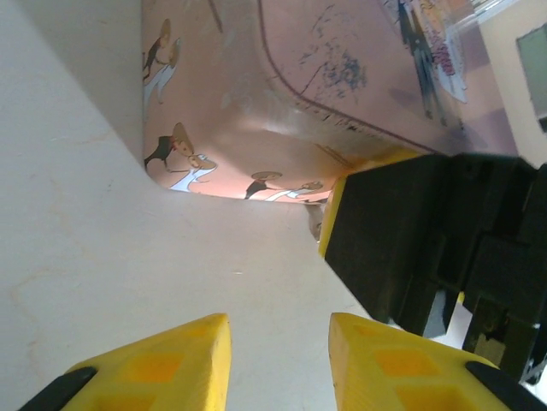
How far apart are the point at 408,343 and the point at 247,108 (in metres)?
0.072

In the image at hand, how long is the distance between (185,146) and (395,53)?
3.79 inches

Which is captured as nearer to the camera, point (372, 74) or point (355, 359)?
point (355, 359)

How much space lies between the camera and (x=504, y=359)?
0.293 ft

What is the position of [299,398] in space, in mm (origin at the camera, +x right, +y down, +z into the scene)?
(13, 97, 168)

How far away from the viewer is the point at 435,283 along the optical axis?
10.5cm

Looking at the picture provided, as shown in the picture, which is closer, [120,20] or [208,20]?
[208,20]

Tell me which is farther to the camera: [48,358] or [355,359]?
[48,358]

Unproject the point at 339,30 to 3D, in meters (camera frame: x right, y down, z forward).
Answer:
(0.023, -0.061, 0.116)

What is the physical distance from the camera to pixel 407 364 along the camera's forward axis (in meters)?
0.071

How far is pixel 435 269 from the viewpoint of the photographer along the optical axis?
0.105 m

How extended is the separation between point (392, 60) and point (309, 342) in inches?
5.69

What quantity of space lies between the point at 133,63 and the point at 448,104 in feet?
0.508

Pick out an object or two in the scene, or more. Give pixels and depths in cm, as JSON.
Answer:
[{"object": "pink tin", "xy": [255, 128], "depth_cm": 10.2}]

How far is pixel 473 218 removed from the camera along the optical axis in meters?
0.100

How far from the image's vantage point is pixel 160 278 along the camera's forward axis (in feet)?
0.451

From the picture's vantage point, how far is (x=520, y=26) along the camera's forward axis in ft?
2.216

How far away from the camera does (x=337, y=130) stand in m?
0.109
